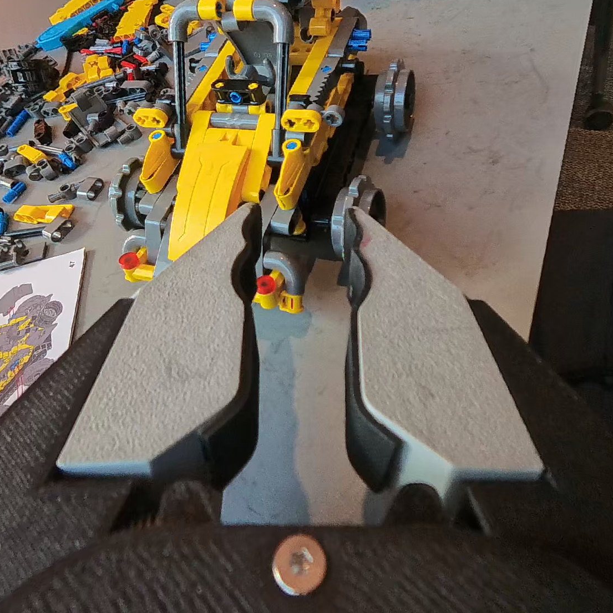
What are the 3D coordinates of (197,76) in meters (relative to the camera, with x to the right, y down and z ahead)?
(-0.053, -0.113, 0.203)

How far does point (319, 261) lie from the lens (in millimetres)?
207

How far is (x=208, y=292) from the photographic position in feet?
0.315

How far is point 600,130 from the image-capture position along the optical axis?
1.033 metres

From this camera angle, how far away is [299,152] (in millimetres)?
168

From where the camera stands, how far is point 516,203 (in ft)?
0.655

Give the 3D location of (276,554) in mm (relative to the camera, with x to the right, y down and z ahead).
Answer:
(-4, 28, 55)

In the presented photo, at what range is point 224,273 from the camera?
0.101 m

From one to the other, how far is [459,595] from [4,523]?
5.6 cm

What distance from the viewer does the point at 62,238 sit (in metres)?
0.247

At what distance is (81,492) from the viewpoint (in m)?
0.064

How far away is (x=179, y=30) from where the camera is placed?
0.169 meters

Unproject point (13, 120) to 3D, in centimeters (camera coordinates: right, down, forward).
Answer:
(-21.6, -13.9, 31.2)
